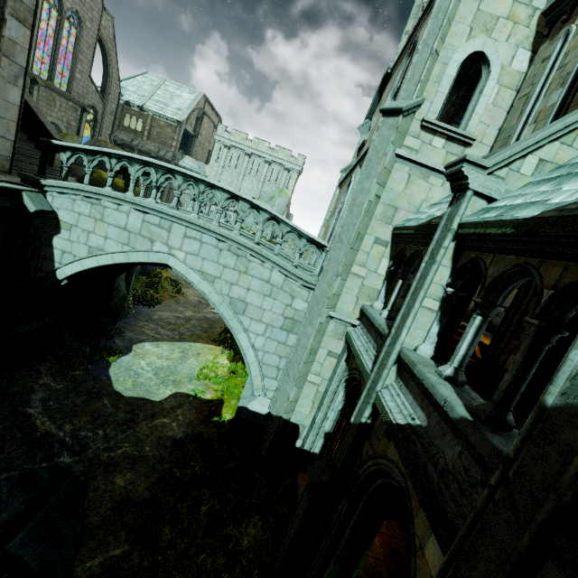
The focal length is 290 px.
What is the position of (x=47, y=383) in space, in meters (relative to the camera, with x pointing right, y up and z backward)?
(-7.79, -3.04, -9.32)

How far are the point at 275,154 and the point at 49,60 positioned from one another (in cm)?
2644

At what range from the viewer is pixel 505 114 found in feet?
24.6

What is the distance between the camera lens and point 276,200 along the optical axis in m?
43.9

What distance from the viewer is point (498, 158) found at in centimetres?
443

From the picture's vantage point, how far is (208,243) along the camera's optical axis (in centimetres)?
868

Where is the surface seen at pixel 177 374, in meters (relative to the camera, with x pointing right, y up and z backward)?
(-4.89, -3.74, -12.66)

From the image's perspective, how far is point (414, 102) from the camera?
285 inches

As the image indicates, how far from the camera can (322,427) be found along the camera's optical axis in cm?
874

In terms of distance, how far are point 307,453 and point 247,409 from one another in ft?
7.67

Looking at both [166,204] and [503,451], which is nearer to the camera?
[503,451]

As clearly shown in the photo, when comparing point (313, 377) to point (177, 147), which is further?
point (177, 147)

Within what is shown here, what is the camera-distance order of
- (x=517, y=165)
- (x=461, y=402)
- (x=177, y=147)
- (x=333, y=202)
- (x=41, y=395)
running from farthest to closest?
(x=177, y=147) > (x=333, y=202) > (x=41, y=395) > (x=517, y=165) > (x=461, y=402)

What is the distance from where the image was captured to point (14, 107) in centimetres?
862

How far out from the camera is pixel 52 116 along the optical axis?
27188mm

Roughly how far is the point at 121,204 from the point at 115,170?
1057 mm

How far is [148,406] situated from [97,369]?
103 inches

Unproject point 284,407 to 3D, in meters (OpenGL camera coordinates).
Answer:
(-0.12, -3.62, -8.81)

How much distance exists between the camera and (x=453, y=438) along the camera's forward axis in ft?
11.4

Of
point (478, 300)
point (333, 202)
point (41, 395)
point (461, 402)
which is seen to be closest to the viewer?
point (461, 402)

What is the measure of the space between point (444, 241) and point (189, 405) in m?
10.3

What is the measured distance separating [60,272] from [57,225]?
1433mm

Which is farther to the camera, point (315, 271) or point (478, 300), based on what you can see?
point (315, 271)
